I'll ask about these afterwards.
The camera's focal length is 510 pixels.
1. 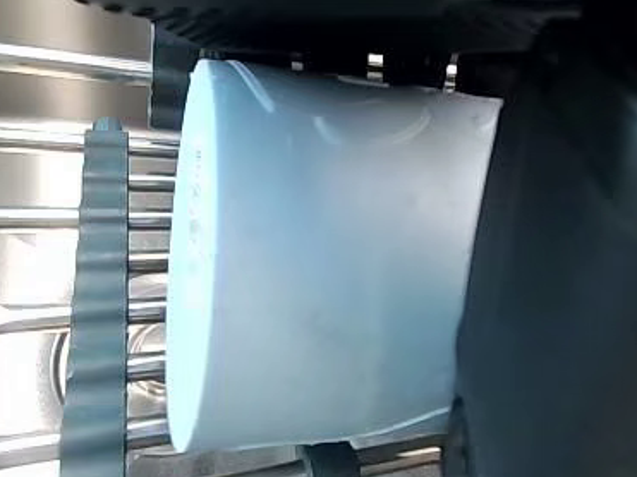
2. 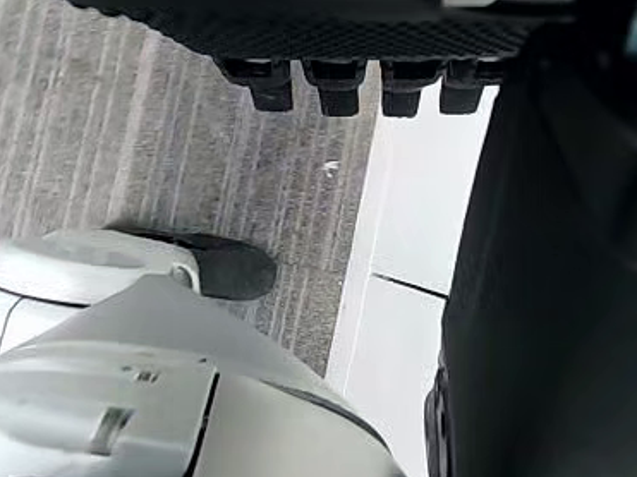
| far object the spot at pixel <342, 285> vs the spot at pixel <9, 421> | spot at pixel <342, 285> |
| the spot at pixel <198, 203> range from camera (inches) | 23.4 |
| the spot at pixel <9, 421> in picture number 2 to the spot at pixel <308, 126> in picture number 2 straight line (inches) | 21.8 |
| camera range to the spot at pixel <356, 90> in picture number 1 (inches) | 3.1 |
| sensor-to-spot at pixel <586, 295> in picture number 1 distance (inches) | 1.9 |
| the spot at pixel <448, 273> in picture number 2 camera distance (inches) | 14.2 |
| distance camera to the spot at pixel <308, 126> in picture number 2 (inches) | 24.0 |
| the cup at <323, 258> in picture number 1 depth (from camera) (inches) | 2.8 |
